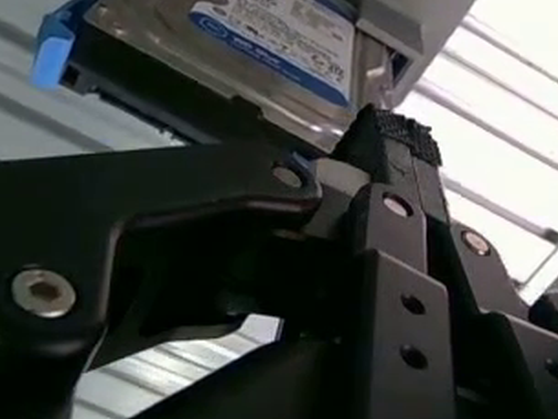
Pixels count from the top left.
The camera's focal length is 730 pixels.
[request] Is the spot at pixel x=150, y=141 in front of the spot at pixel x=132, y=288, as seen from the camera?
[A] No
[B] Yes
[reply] A
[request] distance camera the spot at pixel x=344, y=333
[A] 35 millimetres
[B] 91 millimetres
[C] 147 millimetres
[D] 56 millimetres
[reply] B
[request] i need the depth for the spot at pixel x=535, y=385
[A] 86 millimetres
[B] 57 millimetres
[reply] A
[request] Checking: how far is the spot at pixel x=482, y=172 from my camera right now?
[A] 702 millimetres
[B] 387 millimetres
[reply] B
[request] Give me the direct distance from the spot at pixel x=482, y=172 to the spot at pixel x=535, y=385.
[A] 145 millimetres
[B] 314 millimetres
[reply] B
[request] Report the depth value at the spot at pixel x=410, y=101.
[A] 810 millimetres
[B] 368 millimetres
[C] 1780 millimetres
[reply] B
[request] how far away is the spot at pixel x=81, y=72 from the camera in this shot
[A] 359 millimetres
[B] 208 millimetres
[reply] B
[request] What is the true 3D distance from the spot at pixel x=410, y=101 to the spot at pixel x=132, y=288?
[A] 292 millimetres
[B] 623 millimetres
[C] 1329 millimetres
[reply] A
